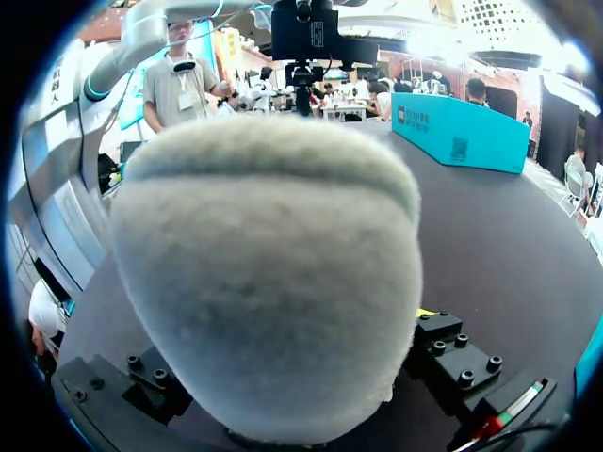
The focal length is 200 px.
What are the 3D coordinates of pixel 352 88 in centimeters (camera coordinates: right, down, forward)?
(66.6, -253.0, 280.8)

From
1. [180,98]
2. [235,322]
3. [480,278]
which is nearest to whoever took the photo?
[235,322]

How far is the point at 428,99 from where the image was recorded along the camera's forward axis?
0.998ft

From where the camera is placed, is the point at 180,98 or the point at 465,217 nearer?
the point at 465,217

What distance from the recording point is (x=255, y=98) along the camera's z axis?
7.710 feet

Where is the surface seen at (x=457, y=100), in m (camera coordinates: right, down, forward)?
(0.260, -0.240, 0.231)

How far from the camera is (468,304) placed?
11.0cm

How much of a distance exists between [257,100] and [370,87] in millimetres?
1683

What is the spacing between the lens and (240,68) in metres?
3.212

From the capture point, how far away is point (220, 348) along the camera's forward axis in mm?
34

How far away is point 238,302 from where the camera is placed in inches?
1.34

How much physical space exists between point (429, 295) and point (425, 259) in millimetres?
38

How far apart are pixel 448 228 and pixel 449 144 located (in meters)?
0.231

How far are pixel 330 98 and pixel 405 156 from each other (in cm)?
254.4

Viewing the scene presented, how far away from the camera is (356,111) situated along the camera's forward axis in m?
2.176

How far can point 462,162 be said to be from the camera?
1.007ft

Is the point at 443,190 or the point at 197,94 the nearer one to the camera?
the point at 443,190

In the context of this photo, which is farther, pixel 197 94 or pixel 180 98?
pixel 197 94

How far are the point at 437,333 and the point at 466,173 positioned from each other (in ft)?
1.199

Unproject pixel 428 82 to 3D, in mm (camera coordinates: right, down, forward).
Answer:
(2588, -3423, 3011)

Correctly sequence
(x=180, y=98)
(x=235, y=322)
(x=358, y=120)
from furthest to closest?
(x=358, y=120) > (x=180, y=98) > (x=235, y=322)

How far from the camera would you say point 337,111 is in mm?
2201

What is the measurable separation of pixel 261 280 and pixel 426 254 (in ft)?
0.540
